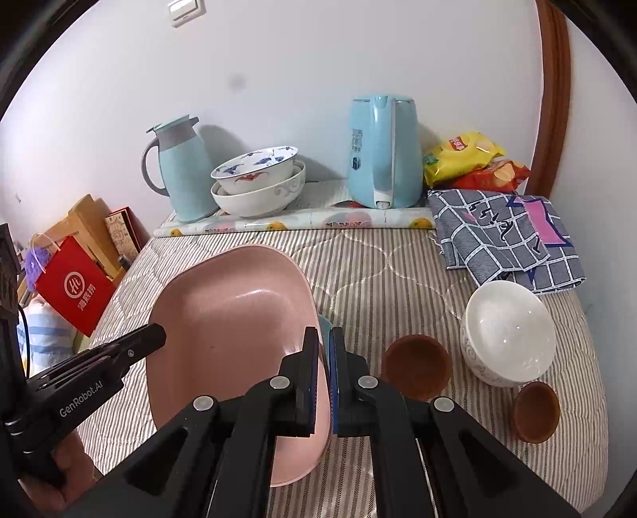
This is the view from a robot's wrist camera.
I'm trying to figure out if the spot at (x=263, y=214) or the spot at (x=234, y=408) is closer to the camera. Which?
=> spot at (x=234, y=408)
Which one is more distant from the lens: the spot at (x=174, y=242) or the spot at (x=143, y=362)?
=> spot at (x=174, y=242)
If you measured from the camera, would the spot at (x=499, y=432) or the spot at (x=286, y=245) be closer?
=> spot at (x=499, y=432)
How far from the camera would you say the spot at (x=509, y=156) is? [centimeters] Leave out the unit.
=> 42.3
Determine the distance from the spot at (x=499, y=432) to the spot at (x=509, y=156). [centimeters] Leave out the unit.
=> 58.7
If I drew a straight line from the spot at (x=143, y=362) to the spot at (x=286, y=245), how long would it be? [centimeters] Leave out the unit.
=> 30.2
